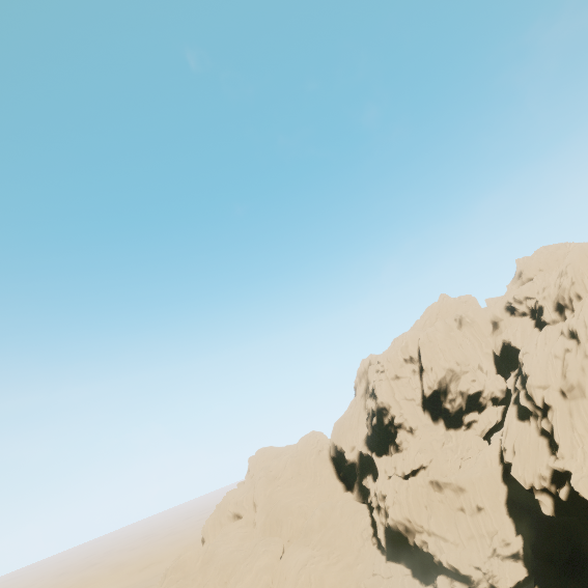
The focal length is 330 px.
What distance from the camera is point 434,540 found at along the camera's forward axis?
49253 millimetres

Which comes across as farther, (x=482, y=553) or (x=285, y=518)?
(x=285, y=518)

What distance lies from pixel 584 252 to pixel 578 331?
15.4 metres

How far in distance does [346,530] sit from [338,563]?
5.84 meters

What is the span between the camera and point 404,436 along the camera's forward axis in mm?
58442

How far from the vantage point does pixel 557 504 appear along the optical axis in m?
38.6

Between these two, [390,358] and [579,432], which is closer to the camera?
[579,432]

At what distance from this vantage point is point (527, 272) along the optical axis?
71342 mm

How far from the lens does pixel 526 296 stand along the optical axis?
204 ft

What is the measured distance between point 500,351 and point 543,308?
43.9ft

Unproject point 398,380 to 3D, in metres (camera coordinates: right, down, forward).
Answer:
(19.06, 15.64, 60.42)

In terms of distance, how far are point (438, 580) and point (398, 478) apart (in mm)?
13133

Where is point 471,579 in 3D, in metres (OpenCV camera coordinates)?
(24.31, 39.01, 46.22)

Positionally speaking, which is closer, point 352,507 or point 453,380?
point 453,380

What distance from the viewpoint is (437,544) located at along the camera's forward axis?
48.9 metres

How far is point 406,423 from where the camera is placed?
5833 cm

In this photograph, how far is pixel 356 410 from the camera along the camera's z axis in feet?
264

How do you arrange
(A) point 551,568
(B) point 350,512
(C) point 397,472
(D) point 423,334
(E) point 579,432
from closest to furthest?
1. (E) point 579,432
2. (A) point 551,568
3. (C) point 397,472
4. (D) point 423,334
5. (B) point 350,512

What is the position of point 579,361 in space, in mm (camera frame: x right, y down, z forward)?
(35603, 8439, 41536)

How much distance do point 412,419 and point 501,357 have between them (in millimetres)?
22508

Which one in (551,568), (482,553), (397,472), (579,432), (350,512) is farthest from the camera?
(350,512)

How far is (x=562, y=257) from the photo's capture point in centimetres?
6351

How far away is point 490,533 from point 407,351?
27.6 meters
